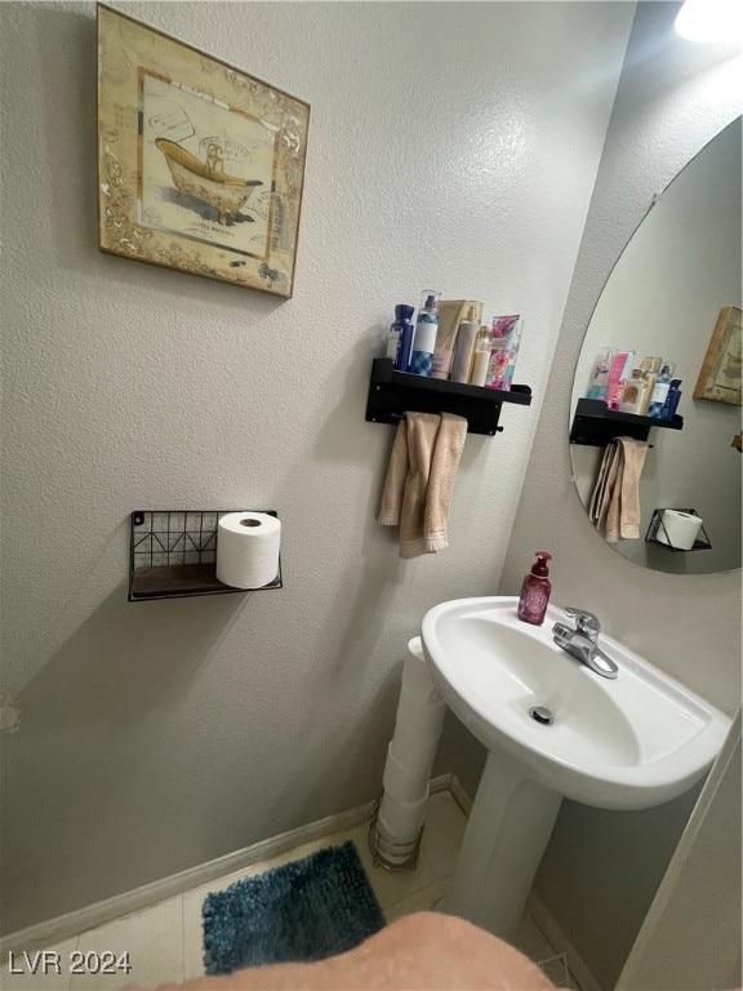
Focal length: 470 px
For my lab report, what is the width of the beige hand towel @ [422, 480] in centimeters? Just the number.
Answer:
13.8
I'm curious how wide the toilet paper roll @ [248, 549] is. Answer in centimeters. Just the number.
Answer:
10.7
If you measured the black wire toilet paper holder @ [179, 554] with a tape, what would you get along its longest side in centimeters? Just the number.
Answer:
27.5
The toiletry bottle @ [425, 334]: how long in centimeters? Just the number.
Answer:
15.3
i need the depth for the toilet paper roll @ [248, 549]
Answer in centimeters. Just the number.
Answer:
80.8
